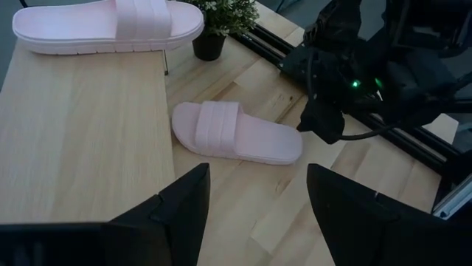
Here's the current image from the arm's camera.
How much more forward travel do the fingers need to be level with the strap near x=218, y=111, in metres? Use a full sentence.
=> The forward distance from the fingertips along the approach axis to the strap near x=218, y=111 is 0.327 metres.
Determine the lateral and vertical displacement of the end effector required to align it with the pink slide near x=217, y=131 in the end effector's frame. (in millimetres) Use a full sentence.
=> Aligning the claw with the pink slide near x=217, y=131 in gripper coordinates takes 47 millimetres to the left and 82 millimetres down.
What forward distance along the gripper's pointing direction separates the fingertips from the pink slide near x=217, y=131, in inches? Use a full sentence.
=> Counting only the direction the gripper points, the pink slide near x=217, y=131 is ahead of the jaw tips by 11.8 inches.
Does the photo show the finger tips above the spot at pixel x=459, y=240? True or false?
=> True.
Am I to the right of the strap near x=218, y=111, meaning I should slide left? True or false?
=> True.
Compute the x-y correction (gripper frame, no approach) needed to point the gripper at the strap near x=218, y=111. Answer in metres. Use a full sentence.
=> To line the gripper up with the strap near x=218, y=111 in its own frame, it should move 0.046 metres to the left and 0.053 metres down.
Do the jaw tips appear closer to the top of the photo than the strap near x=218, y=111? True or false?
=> False.
